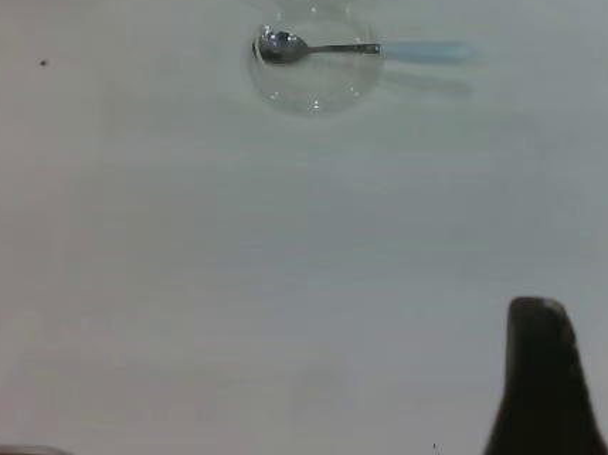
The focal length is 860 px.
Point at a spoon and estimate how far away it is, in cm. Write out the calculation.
Pixel: (279, 47)
Edge pixels: (254, 43), (460, 61)
Apparent size = sqrt((460 - 254)^2 + (61 - 43)^2) = 207 px
Physical size ≈ 13.7 cm
Depth = focal length * physical size / apparent size = 860 * 13.7 / 207 = 56.9 cm
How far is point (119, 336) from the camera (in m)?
0.48
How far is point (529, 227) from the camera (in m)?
0.51
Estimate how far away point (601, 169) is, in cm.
53.1
